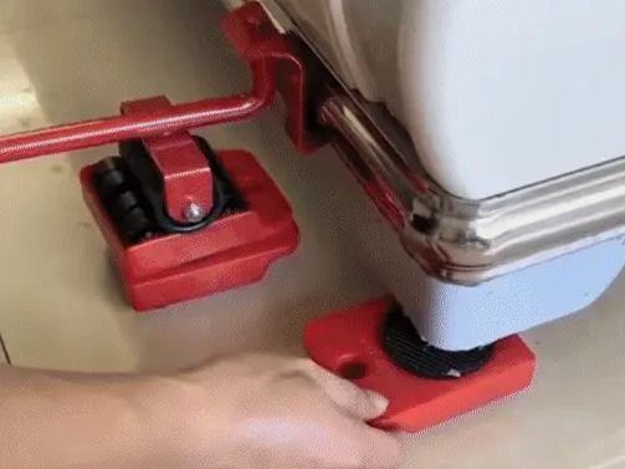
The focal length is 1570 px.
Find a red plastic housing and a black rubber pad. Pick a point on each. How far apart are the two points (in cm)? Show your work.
Red plastic housing: pixel (403, 387), depth ≈ 70.1 cm
Black rubber pad: pixel (425, 352), depth ≈ 71.1 cm
Offset in the image plane ≈ 1.9 cm
Depth offset = 71.1 − 70.1 = 1.0 cm
Total distance = √(offset in the image plane² + depth offset²) = √(1.9² + 1.0²) = 2.1 cm
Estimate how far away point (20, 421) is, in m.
0.550
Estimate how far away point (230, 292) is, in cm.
77.1
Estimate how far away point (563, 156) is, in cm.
61.5
